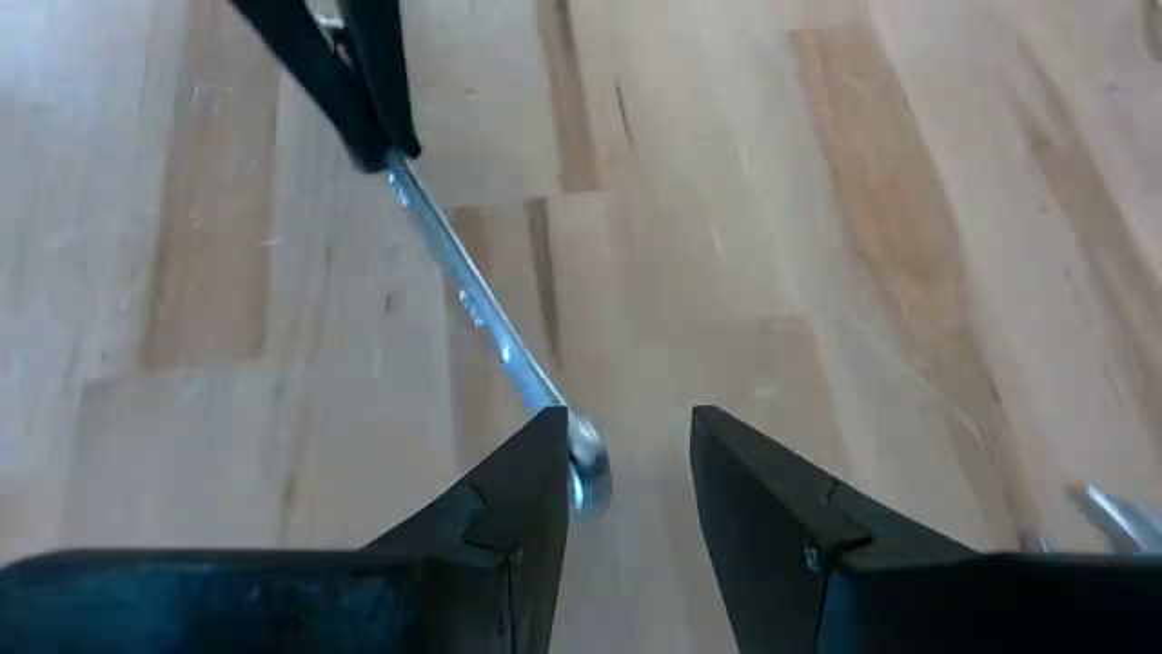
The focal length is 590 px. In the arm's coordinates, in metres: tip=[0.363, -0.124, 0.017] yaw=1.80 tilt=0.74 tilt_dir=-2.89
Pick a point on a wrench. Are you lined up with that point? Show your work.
Wrench: at (585, 445)
Going straight down, the gripper lands at: (632, 458)
Gap right in the image ≈ -0.010 m
Gap up in the image ≈ 0.003 m
Image right, in the arm's axes = (cos(yaw), sin(yaw)) = (cos(1.80), sin(1.80)) = (-0.227, 0.974)
Image up, in the arm's axes = (-sin(yaw), cos(yaw)) = (-0.974, -0.227)
Move = gap right * image right + gap up * image up = -0.010 * (-0.227, 0.974) + 0.003 * (-0.974, -0.227) = (-0.001, -0.010) m
Goal = tip + move = (0.363, -0.124) + (-0.001, -0.010) = (0.362, -0.134) m
Distance to move = sqrt((-0.001)^2 + (-0.010)^2) = 0.010 m
Lined up (within 0.02 m)? 0.010 < 0.02, so yes
